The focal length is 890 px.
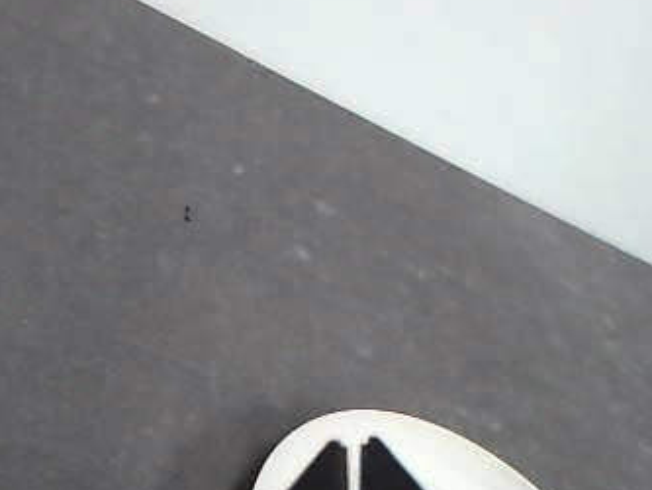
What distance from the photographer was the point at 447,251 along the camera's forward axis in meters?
0.67

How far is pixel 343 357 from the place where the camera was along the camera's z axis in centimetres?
48.6

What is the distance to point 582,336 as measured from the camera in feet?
2.21

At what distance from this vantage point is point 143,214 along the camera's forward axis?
1.622 ft

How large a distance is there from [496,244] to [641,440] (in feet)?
0.65

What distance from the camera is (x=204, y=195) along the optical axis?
54.5 cm

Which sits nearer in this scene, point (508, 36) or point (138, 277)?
point (138, 277)

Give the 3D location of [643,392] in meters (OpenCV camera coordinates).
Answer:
(0.234, 0.109, 0.650)

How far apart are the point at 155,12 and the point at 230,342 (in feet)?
1.23

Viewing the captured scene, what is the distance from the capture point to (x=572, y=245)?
816mm

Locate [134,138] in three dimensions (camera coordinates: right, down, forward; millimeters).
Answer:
(-118, -66, 552)

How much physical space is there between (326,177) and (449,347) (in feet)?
0.56

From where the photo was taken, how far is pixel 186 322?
441mm

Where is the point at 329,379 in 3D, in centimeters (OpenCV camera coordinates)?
(0.2, 7.1, 46.5)

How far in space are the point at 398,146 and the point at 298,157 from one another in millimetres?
150

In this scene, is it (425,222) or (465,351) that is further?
(425,222)

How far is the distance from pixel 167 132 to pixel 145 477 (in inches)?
11.16

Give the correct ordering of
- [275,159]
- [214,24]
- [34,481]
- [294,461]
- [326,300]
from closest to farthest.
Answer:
[34,481], [294,461], [326,300], [275,159], [214,24]

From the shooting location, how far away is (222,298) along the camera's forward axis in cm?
47.1

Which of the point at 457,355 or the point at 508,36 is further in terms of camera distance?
the point at 508,36

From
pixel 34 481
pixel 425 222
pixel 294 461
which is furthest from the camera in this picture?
pixel 425 222

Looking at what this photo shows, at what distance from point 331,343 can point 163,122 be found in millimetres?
199

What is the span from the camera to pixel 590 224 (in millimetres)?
860
